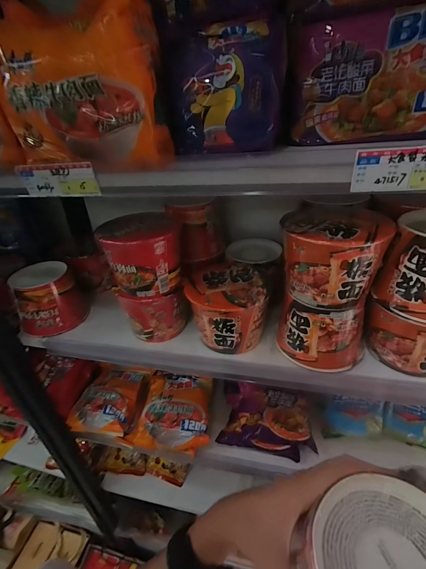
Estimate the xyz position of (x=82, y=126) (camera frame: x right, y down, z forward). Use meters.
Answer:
(-0.143, -0.173, 0.319)

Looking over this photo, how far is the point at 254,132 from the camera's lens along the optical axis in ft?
1.186

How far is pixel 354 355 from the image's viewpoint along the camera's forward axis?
1.475 ft

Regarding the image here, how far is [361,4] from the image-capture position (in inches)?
13.26

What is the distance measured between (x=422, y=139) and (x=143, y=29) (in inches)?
14.53

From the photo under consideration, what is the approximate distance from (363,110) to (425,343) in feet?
1.049

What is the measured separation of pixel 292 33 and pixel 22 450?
1.379 metres

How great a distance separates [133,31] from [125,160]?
119mm

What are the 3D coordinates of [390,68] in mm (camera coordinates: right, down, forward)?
(216, -263, 355)

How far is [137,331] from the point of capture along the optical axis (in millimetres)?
532

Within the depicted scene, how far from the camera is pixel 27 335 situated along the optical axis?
0.562 metres

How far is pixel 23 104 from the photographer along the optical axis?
32.6 centimetres

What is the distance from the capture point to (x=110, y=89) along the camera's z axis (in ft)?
0.971

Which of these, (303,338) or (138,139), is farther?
(303,338)

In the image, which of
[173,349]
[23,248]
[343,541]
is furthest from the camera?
[23,248]

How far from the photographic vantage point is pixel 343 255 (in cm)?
35.4

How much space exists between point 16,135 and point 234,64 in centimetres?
27.0

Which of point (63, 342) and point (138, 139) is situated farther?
point (63, 342)

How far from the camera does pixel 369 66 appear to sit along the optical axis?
14.10 inches

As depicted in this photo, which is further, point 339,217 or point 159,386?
point 159,386

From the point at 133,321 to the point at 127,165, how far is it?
0.906 feet

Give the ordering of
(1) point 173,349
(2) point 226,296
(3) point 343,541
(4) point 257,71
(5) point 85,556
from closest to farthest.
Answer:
(3) point 343,541, (4) point 257,71, (2) point 226,296, (1) point 173,349, (5) point 85,556

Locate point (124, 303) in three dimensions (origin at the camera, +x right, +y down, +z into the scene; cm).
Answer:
(-15.0, 3.2, 49.2)
